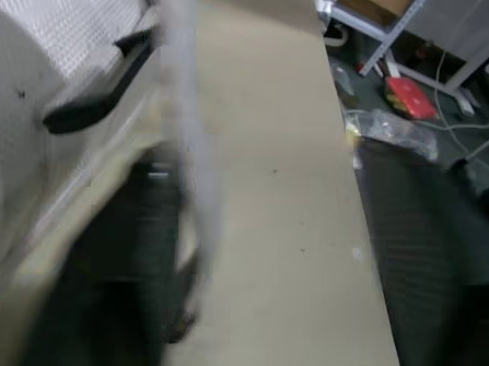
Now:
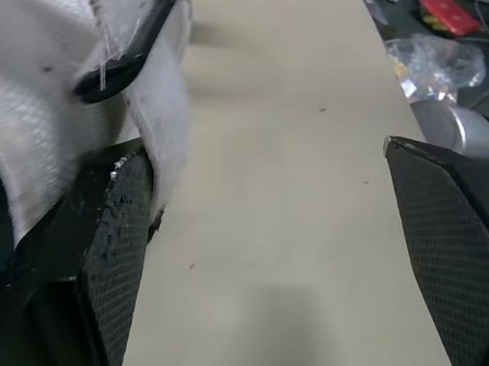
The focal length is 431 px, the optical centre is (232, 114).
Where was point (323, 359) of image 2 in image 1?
out of view
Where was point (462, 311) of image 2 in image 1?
on the gripper
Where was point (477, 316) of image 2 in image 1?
on the gripper
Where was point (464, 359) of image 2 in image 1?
on the gripper
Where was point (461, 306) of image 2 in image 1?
on the gripper
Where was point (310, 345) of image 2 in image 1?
out of view
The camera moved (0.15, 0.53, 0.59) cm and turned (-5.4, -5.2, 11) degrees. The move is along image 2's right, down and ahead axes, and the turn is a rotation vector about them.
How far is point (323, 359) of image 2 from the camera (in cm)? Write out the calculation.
In image 1: out of view, so can't triangulate
Estimated depth ~ 14.2 cm
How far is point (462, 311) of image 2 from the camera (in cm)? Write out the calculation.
In image 1: it moves with the camera, so can't triangulate
Estimated depth ~ 7.0 cm
